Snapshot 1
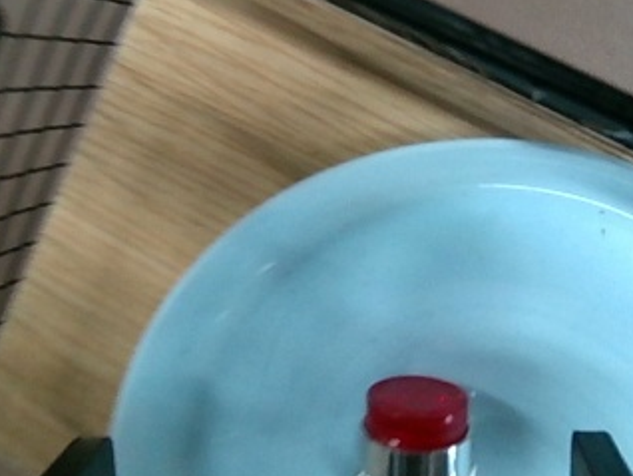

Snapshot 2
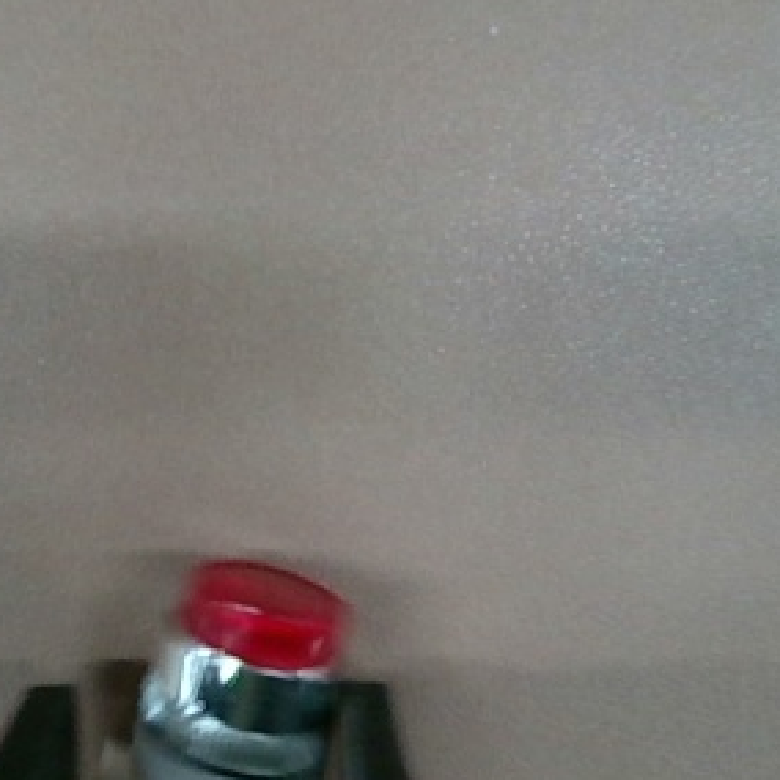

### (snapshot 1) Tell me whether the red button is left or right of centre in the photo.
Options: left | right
right

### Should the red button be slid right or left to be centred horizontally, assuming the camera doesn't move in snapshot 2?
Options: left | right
right

